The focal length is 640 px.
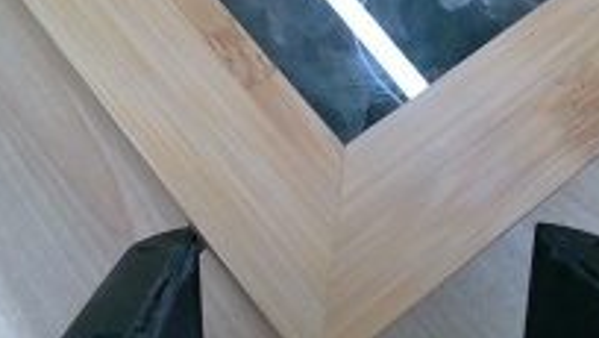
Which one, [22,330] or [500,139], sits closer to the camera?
[500,139]

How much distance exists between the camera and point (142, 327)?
0.233 feet

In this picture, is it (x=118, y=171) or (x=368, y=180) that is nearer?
(x=368, y=180)

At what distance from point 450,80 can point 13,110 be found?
0.456ft

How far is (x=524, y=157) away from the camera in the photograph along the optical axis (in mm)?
92

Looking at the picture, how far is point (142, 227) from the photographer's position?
6.86 inches

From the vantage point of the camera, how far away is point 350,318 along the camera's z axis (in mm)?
84

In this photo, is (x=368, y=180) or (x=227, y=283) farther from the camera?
(x=227, y=283)

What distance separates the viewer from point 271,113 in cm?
9.3

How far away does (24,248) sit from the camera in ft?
0.565

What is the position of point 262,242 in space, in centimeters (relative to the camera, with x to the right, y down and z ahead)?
(-0.5, 1.0, 8.7)

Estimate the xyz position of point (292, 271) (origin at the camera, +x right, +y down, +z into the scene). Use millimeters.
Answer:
(-1, 14, 85)

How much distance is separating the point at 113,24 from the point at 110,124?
91mm

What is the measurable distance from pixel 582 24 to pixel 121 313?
8.0cm

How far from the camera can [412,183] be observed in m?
0.090

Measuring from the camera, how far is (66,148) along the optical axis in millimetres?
183

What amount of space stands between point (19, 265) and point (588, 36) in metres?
0.147

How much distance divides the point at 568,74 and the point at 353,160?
0.117ft

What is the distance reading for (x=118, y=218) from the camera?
0.175 m

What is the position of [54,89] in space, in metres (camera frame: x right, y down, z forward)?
(-0.071, -0.023, 0.189)

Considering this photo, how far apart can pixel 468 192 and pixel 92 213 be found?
0.388 ft
